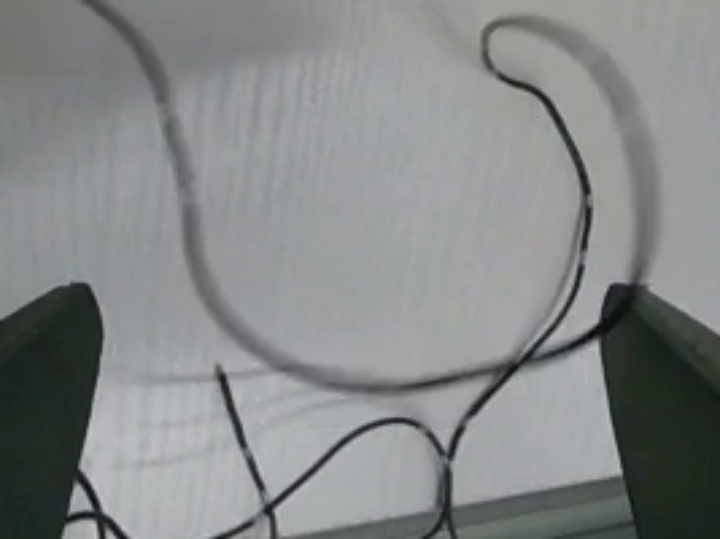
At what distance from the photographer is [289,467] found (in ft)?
0.755

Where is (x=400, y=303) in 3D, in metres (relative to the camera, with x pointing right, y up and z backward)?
(0.008, -0.007, -0.220)

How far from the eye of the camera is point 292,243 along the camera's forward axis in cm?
20.3

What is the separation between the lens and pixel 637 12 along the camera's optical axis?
0.680 feet

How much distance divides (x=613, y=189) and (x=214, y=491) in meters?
0.106

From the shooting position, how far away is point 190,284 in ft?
0.652

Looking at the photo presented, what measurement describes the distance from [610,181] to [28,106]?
12.1cm

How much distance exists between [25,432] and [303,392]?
10.5 cm

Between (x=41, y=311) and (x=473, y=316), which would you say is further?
(x=473, y=316)

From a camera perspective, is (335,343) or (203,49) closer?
(203,49)

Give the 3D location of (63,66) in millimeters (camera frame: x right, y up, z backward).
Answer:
(-48, 33, -170)

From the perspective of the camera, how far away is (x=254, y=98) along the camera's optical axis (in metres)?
0.186

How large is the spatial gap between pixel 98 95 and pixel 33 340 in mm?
65

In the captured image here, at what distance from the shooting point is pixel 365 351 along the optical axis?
0.223m

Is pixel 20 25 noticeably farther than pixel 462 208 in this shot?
No

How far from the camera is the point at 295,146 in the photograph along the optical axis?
193 mm

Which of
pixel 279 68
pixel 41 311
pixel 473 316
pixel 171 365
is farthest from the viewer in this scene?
pixel 473 316

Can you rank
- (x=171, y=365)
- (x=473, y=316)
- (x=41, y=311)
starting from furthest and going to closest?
1. (x=473, y=316)
2. (x=171, y=365)
3. (x=41, y=311)

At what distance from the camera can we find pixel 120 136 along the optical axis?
0.589 feet

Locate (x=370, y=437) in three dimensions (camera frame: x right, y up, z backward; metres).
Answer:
(0.002, -0.036, -0.235)

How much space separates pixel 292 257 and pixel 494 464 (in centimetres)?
8.2

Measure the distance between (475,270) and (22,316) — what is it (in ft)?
0.376

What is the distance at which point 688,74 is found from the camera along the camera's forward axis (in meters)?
0.219
